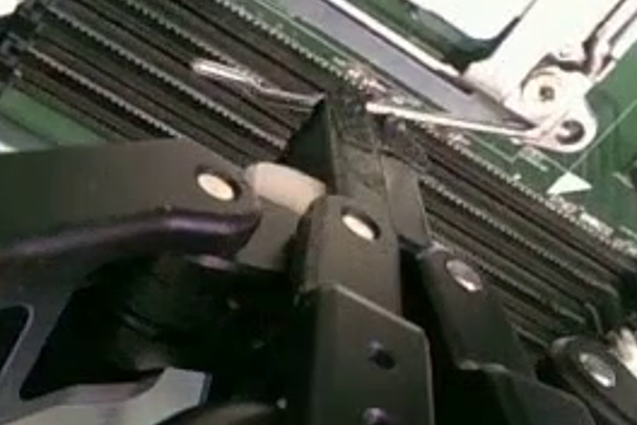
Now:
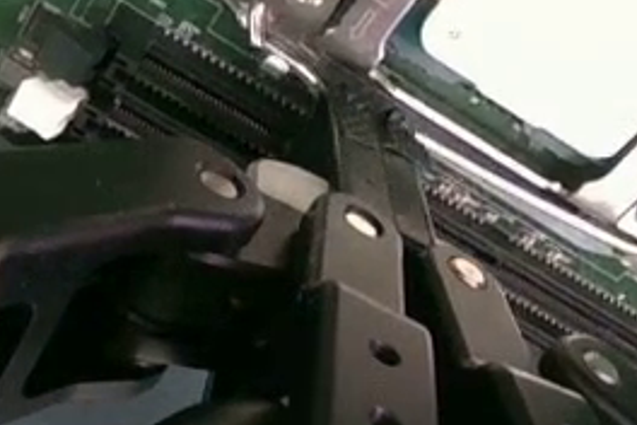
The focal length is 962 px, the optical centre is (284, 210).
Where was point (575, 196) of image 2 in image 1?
[465, 77]
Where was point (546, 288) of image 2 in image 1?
[450, 167]
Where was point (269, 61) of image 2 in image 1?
out of view
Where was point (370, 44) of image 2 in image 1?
out of view
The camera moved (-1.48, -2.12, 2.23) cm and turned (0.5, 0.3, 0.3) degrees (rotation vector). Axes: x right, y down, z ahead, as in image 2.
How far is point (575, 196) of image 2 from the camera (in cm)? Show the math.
In image 1: (465, 77)
Lens distortion: small
Corrected for the turn = (465, 77) rotated by (-0.5, -0.3, -0.3) degrees = (459, 85)
Shift in x = 459 − 575 = -116 px
Pixels from centre = 459 − 284 = 175 px
Depth = (focal length × move right − pixels from centre × move ahead) ÷ shift = (962 × (-1.48) − 175 × 2.23) ÷ (-116) = (-1423.76 − 390.25) ÷ (-116) = -1814.01 ÷ (-116) = 15.6 cm
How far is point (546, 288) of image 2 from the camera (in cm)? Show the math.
In image 1: (450, 167)
Lens distortion: small
Corrected for the turn = (450, 167) rotated by (-0.5, -0.3, -0.3) degrees = (445, 175)
Shift in y = 175 − 288 = -113 px
Pixels from centre = 175 − 210 = -35 px
Depth = (focal length × move down − pixels from centre × move ahead) ÷ shift = (962 × (-2.12) − (-35) × 2.23) ÷ (-113) = (-2039.44 − (-78.05)) ÷ (-113) = -1961.39 ÷ (-113) = 17.4 cm
